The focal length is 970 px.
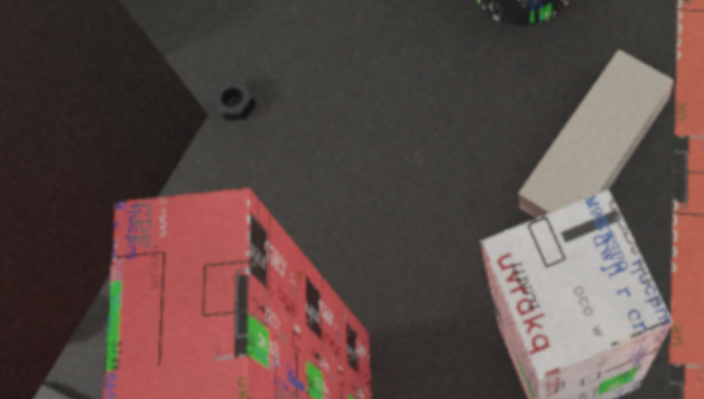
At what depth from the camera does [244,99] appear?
74.0cm

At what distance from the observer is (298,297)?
1.581 ft

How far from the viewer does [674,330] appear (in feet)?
4.85

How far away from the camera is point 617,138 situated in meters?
0.66

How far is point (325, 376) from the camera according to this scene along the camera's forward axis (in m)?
0.53

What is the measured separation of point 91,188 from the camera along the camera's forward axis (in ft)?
1.74

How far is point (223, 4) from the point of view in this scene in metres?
0.79

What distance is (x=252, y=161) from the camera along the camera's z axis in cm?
73.7
